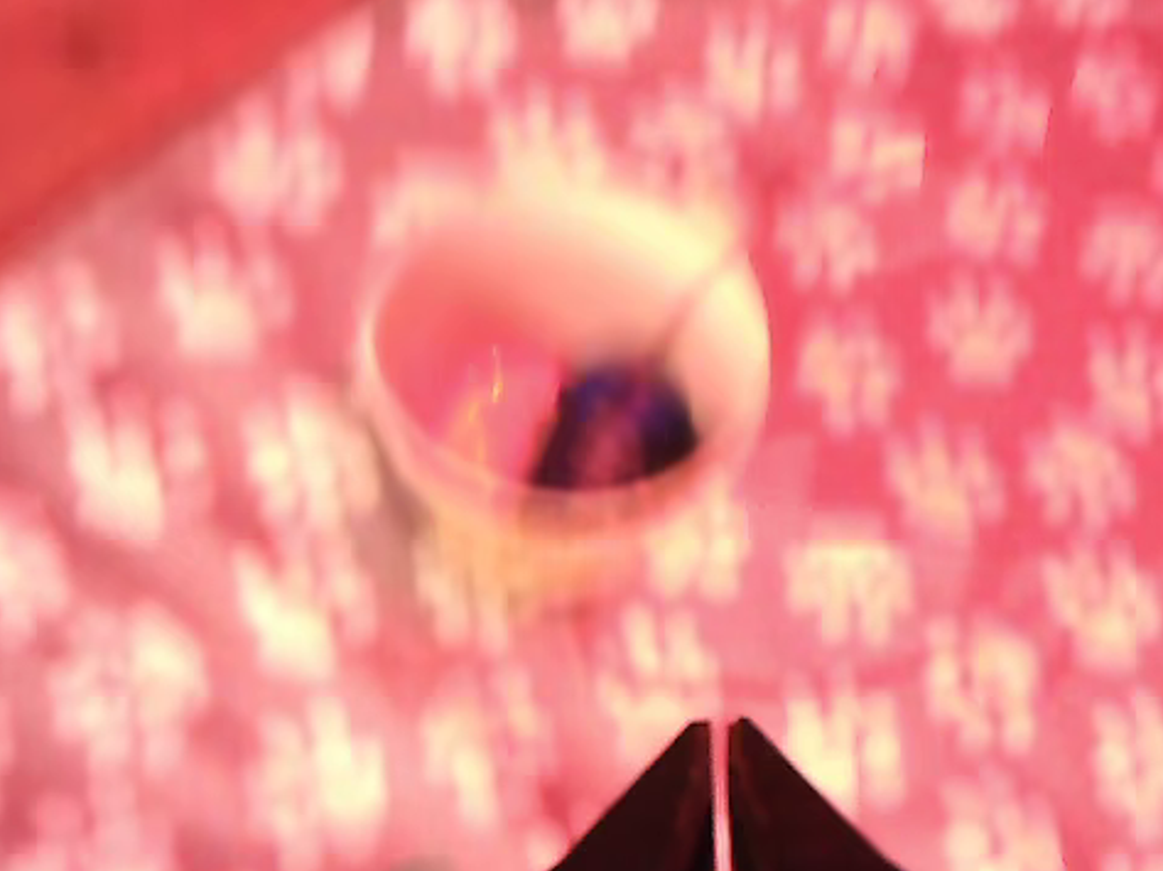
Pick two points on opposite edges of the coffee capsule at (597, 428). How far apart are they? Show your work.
Actual size: about 3.9 cm
Edges: (541, 443), (688, 404)
Size in pixels = sqrt((688 - 541)^2 + (443 - 404)^2) = 152 px
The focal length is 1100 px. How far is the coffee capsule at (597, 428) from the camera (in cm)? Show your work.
Distance = focal length * actual size / size in pixels = 1100 * 3.9 / 152 = 28.2 cm
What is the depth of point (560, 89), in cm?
33.4
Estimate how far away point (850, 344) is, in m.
0.323
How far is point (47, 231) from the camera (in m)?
0.293
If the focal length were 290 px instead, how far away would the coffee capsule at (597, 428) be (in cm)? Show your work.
Distance = focal length * actual size / size in pixels = 290 * 3.9 / 152 = 7.4 cm
